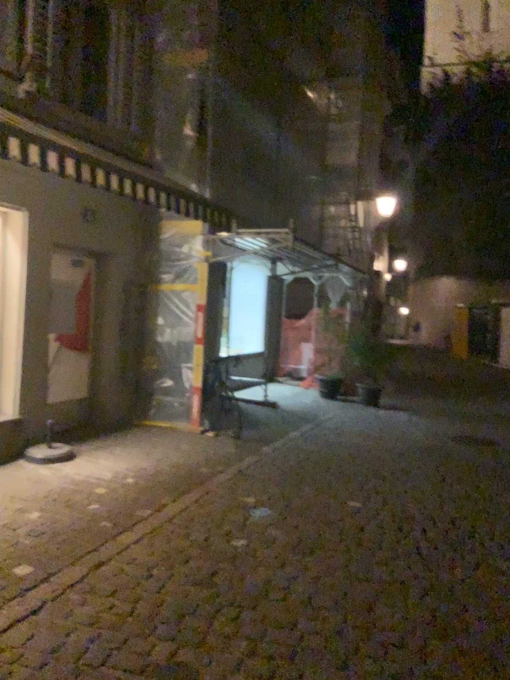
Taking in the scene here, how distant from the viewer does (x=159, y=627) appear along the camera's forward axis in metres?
2.87

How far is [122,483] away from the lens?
196 inches

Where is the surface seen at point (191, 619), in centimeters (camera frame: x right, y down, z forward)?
(-32, 147, 294)

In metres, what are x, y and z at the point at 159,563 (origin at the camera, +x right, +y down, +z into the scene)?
(-0.59, 1.43, 3.55)

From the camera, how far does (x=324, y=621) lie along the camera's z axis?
9.63ft

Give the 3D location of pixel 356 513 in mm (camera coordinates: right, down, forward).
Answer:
(812, 1435, 4551)

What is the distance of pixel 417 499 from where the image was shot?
15.8 feet

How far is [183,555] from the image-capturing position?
144 inches

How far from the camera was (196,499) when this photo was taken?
4699 millimetres

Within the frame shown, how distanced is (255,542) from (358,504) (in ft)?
3.86

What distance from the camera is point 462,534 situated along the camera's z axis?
4137 mm

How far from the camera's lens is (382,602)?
3.15 metres

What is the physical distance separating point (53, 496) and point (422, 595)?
9.39ft

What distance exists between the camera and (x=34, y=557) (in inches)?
138
